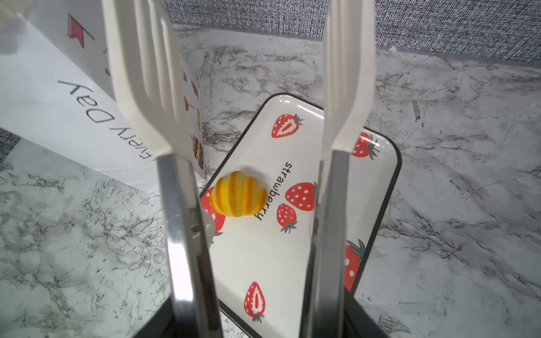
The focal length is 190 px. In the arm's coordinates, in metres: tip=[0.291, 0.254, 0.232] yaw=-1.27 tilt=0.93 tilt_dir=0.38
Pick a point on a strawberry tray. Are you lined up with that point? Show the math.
Strawberry tray: pixel (278, 263)
Where the gripper would land if lowered straight down: (274, 264)
Offset right in the picture ≈ 0.005 m
Offset up in the picture ≈ 0.000 m
Picture right, in the arm's axes = (cos(yaw), sin(yaw)) = (cos(-1.27), sin(-1.27)) = (0.296, -0.955)
Picture up, in the arm's axes = (-sin(yaw), cos(yaw)) = (0.955, 0.296)
Move = offset right × picture right + offset up × picture up = 0.005 × (0.296, -0.955) + 0.000 × (0.955, 0.296) = (0.001, -0.005) m
Target = tip + move = (0.291, 0.254) + (0.001, -0.005) = (0.292, 0.249) m
Length of the move = √(0.001² + (-0.005)²) = 0.005 m
Lined up (within 0.02 m)? 0.005 < 0.02, so yes
